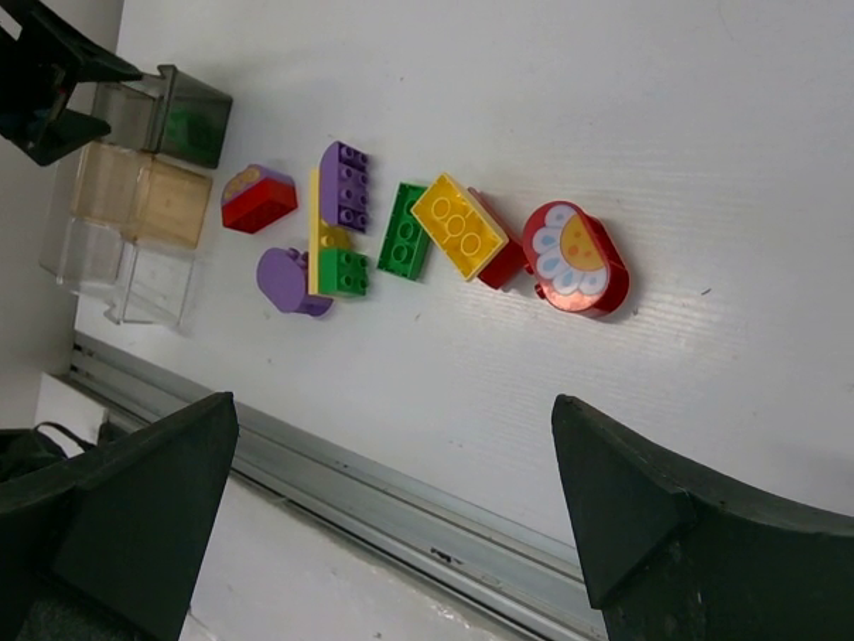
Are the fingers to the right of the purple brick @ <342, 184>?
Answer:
yes
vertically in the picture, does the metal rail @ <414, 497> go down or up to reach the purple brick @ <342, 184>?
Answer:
up
